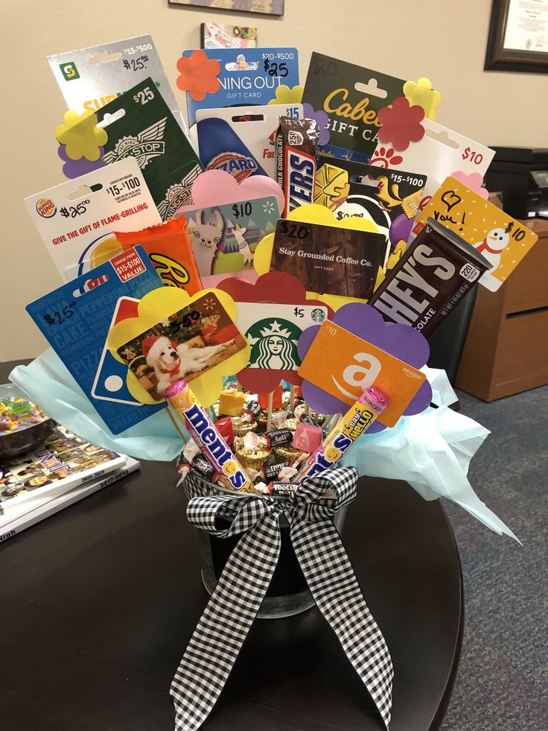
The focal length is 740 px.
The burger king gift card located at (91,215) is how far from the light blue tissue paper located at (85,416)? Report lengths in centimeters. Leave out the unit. 16.9
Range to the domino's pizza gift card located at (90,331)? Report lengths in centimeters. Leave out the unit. 58.4
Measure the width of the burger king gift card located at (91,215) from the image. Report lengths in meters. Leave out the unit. 0.097
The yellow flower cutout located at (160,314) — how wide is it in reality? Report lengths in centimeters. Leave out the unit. 10.2
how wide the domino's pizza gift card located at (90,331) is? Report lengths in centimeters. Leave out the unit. 10.1
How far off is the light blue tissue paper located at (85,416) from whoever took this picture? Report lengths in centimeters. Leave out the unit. 63.2
